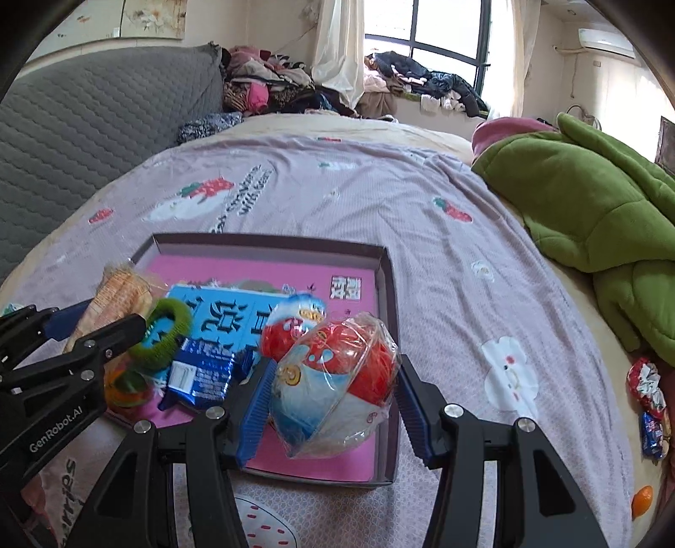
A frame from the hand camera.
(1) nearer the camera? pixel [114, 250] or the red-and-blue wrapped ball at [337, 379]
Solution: The red-and-blue wrapped ball at [337, 379]
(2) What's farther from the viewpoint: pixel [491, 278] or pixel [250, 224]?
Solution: Pixel [250, 224]
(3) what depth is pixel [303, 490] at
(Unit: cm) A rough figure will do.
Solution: 13cm
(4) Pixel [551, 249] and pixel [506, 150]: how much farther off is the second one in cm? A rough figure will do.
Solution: 9cm
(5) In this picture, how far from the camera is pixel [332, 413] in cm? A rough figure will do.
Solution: 9cm
